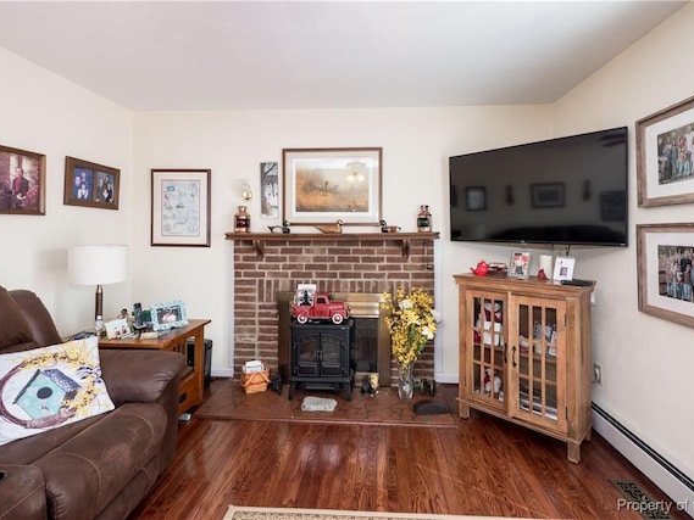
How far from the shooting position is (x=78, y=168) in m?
2.94

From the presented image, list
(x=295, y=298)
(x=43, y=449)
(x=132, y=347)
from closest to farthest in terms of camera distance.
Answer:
(x=43, y=449), (x=132, y=347), (x=295, y=298)

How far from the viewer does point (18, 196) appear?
2.46 meters

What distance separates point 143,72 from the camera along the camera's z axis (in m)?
2.67

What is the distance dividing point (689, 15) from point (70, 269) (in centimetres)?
380

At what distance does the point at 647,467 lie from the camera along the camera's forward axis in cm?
200

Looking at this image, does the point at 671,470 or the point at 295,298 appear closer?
the point at 671,470

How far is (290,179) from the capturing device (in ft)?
11.2

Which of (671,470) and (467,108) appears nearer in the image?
(671,470)

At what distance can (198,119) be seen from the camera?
349cm

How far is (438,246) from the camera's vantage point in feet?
10.9

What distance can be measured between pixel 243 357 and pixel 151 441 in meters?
1.71

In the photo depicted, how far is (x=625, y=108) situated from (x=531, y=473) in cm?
224

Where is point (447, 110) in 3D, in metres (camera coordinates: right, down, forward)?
(0.90, -1.34, 3.29)

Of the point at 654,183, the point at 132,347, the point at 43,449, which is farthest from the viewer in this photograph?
the point at 132,347

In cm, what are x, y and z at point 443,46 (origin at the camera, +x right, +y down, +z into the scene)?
(59, -129, 223)

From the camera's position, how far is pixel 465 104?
323 cm

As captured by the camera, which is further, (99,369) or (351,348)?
(351,348)

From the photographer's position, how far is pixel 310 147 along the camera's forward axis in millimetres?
3393

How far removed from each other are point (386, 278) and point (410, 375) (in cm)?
87

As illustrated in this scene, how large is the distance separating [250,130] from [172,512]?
291cm

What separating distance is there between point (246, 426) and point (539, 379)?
2004 millimetres

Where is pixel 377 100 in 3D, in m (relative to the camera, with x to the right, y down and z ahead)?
(0.26, -1.36, 3.14)
